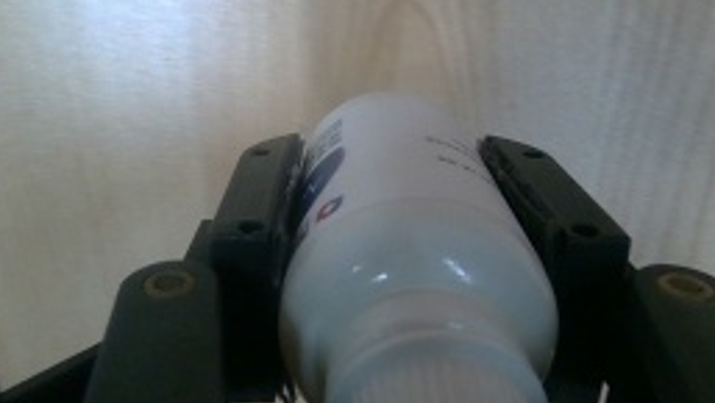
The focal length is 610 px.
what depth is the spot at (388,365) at 0.060 m
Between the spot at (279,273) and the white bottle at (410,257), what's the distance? 0.019 m
